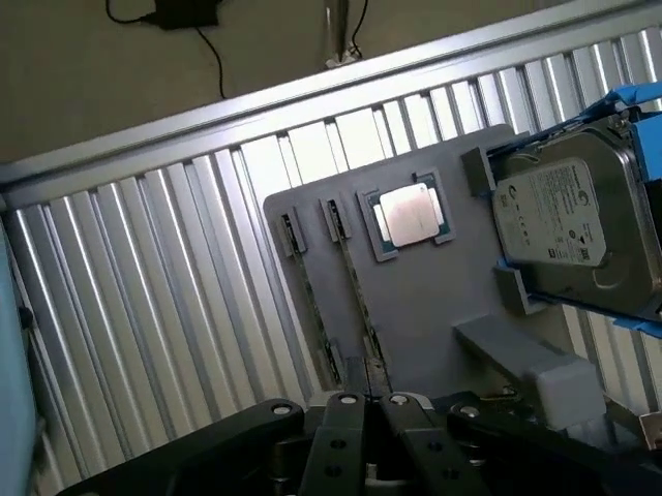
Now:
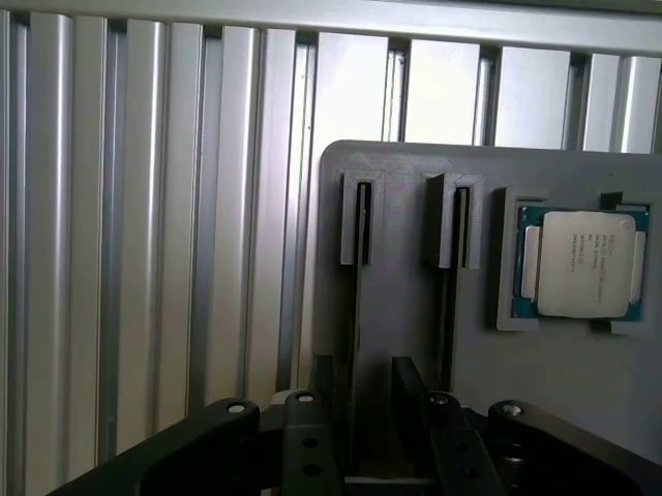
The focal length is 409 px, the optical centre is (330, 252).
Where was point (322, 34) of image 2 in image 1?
[242, 145]
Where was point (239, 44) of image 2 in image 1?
[203, 165]
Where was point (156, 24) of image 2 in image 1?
[159, 170]
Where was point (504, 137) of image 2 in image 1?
[353, 162]
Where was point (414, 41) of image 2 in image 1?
[288, 131]
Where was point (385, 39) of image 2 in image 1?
[274, 136]
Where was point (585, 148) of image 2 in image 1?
[398, 152]
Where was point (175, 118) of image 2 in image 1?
[184, 213]
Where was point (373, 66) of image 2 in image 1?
[272, 150]
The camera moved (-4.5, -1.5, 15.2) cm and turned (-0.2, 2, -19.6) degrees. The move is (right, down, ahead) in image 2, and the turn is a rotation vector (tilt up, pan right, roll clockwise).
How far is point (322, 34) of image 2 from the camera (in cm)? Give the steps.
In image 1: (242, 145)
Lens distortion: small
With the camera's turn undone = (242, 145) rotated by (0.2, -2, 19.6) degrees = (269, 117)
Parallax in y = 117 − 34 = 83 px
Pixels from centre = 117 − 252 = -135 px
Depth = (focal length × move down − pixels from centre × move ahead) ÷ parallax = (409 × (-1.5) − (-135) × 15.2) ÷ 83 = (-613.5 − (-2052)) ÷ 83 = 1438.5 ÷ 83 = 17.3 cm
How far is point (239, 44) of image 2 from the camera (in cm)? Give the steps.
In image 1: (203, 165)
Lens distortion: small
With the camera's turn undone = (203, 165) rotated by (0.2, -2, 19.6) degrees = (225, 122)
Parallax in y = 122 − 44 = 78 px
Pixels from centre = 122 − 252 = -130 px
Depth = (focal length × move down − pixels from centre × move ahead) ÷ parallax = (409 × (-1.5) − (-130) × 15.2) ÷ 78 = (-613.5 − (-1976)) ÷ 78 = 1362.5 ÷ 78 = 17.5 cm
